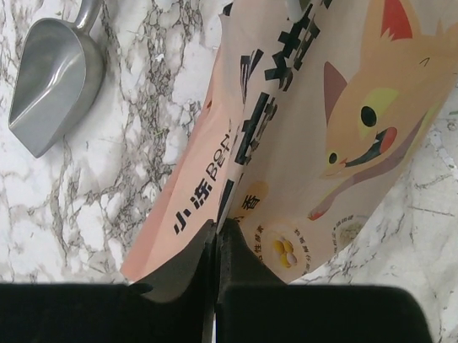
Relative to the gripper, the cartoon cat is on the right.
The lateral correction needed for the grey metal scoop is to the left.
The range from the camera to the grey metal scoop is fourteen inches.
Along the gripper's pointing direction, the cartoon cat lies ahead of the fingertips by two inches.
